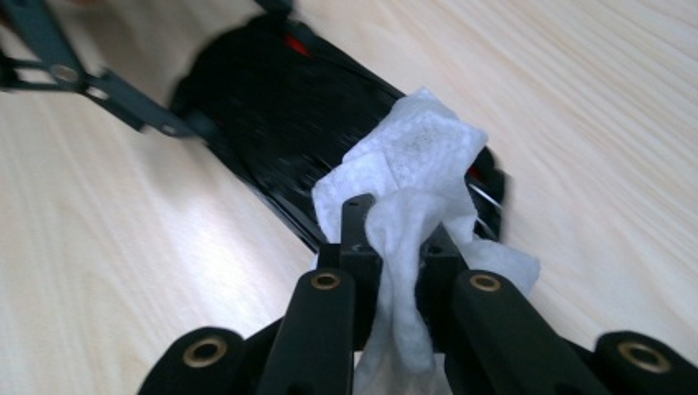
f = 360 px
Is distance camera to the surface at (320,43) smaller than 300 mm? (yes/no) Yes.
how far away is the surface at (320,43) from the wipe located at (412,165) Approx. 97 mm.
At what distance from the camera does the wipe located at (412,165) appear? Approx. 89 mm.
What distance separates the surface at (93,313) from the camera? Approx. 151 mm.
